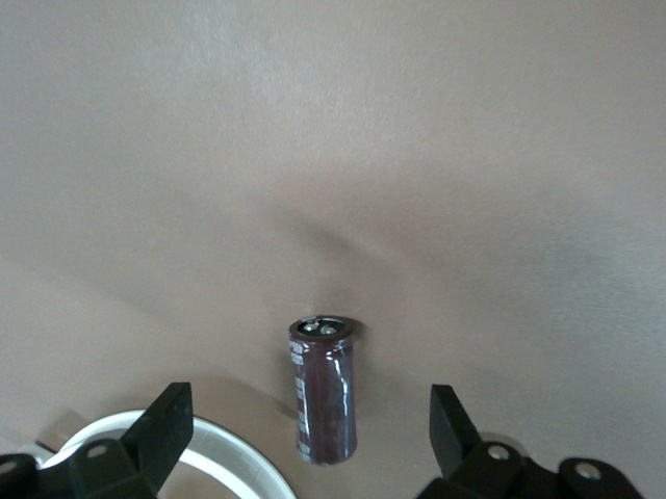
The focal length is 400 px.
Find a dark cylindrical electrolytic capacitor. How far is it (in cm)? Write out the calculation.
Location: (319, 338)
Endpoints: (320, 316), (326, 463)
Apparent span = √((326 - 320)² + (463 - 316)²) = 147 px
Physical span ≈ 6.6 cm
Depth = focal length · physical span / apparent span = 400 · 6.6 / 147 = 18.0 cm
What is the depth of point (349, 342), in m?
0.181
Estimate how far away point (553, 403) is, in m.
0.190
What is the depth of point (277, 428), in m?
0.214
